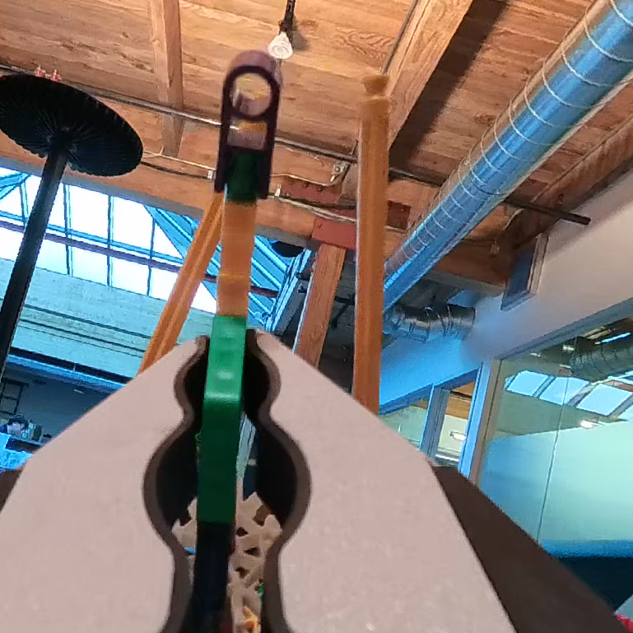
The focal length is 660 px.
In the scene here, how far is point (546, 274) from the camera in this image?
4356 mm

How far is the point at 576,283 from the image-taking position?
392.4 cm

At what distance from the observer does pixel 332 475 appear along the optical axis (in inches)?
3.62

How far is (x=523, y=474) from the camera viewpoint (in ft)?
12.902

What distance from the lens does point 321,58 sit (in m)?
3.864

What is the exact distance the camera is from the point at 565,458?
11.691 ft

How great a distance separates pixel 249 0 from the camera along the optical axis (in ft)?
11.695
